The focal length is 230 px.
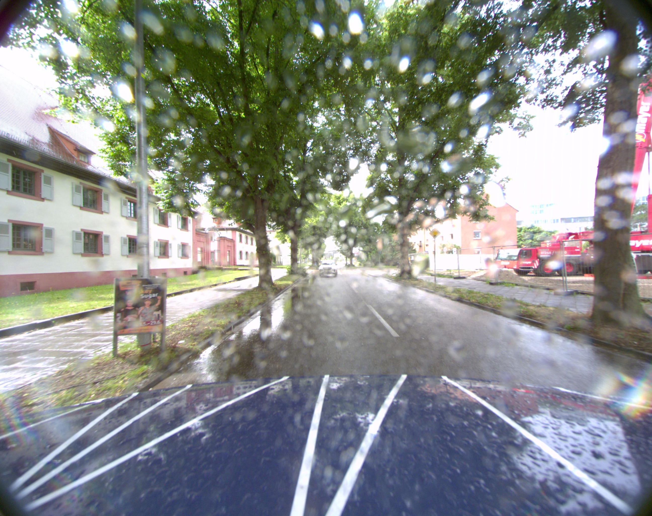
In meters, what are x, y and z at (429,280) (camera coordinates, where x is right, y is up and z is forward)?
(7.51, -1.43, 16.84)

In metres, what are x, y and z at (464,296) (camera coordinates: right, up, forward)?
(5.75, -1.49, 9.57)

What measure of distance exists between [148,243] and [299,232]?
12.8 meters

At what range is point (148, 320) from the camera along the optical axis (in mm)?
3604

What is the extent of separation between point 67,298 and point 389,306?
1261cm

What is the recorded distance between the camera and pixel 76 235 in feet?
45.7

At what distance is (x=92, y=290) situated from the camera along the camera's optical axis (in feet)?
39.8

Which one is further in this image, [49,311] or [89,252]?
[89,252]

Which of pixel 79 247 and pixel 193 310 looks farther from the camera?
pixel 79 247

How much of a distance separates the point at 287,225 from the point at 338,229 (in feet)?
100

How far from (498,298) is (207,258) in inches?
1188

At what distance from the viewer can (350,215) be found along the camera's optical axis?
162 ft

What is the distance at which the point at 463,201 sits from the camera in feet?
49.1

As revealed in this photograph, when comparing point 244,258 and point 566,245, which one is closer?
point 566,245

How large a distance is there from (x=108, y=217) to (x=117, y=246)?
2.05m

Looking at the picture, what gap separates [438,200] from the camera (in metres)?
14.4

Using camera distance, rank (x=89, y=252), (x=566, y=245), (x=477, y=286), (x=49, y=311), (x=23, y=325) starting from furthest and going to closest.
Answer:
(x=89, y=252), (x=477, y=286), (x=566, y=245), (x=49, y=311), (x=23, y=325)

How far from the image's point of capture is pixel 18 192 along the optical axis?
12.4m

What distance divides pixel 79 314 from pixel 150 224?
16.6 metres

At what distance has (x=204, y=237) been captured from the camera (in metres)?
29.0

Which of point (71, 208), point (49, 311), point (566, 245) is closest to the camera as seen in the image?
point (49, 311)

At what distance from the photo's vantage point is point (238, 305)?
791 cm

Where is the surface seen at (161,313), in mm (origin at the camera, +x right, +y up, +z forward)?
(-2690, -846, 3708)
